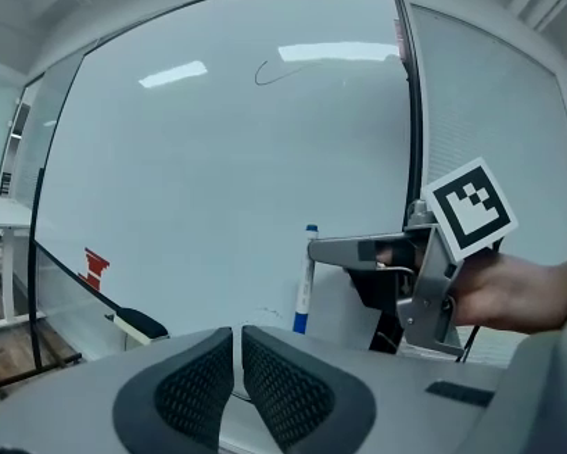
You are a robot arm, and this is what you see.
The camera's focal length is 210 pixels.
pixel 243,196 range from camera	35.2 centimeters
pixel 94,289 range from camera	40.3 centimeters
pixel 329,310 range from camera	31.8 centimeters
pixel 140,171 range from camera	39.6 centimeters
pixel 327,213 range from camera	32.9 centimeters
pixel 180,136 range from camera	38.2 centimeters
